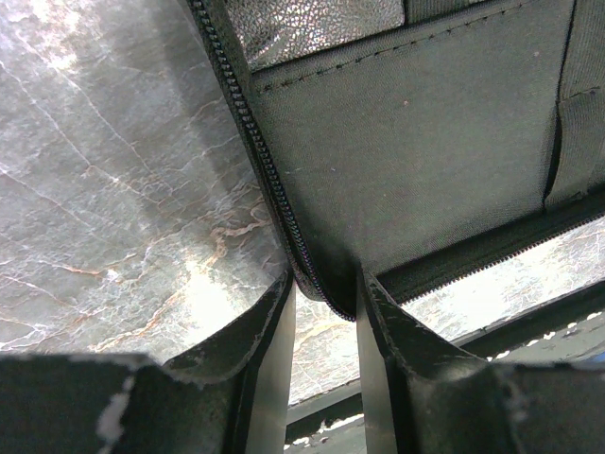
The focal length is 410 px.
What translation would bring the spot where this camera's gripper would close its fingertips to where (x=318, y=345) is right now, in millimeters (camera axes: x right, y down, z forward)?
(-1, 33, 30)

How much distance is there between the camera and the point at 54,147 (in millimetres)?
103

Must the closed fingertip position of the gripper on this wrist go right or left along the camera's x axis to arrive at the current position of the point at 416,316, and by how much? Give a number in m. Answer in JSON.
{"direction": "right", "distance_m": 0.045}

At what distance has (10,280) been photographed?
121 mm

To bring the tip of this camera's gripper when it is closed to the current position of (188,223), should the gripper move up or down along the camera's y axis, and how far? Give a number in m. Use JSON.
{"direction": "up", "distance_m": 0.020}

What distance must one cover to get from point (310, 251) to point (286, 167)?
0.098ft

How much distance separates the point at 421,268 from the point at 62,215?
0.382 feet

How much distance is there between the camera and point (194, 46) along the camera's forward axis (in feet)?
0.323

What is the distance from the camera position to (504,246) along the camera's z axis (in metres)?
0.151

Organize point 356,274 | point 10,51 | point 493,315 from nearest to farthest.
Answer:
point 10,51 < point 356,274 < point 493,315

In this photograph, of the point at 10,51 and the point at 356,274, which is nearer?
the point at 10,51

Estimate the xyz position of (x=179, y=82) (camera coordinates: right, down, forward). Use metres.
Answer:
(-0.030, -0.035, 0.102)

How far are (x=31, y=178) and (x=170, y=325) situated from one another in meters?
0.066

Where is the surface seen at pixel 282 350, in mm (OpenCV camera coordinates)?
(-5, 29, 97)

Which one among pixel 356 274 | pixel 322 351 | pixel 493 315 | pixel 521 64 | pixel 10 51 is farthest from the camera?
pixel 493 315

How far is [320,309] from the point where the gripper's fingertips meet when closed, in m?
0.022

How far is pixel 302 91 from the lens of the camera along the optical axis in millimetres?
104

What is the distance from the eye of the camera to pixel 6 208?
10.9cm

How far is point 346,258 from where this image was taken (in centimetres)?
14.2

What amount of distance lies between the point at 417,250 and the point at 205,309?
0.080 meters

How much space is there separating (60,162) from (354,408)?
188mm

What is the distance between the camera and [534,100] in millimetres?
122

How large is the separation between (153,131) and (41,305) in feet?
0.217

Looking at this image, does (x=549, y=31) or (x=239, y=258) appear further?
(x=239, y=258)

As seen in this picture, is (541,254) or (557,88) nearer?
(557,88)

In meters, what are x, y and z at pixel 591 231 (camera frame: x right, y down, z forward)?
(0.141, 0.002, 0.189)

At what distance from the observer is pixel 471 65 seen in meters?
0.110
